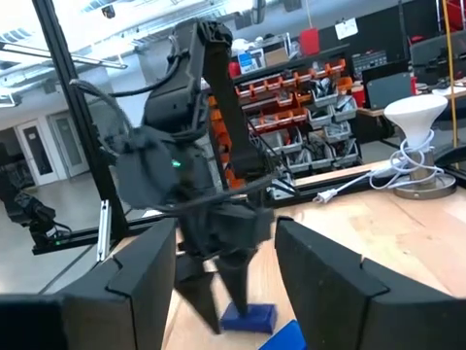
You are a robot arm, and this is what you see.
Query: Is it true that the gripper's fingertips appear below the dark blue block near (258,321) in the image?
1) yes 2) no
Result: 2) no
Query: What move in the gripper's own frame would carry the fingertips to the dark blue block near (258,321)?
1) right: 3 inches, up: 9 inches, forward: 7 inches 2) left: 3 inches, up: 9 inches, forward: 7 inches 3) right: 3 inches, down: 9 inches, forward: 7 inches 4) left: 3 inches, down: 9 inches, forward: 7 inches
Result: 3) right: 3 inches, down: 9 inches, forward: 7 inches
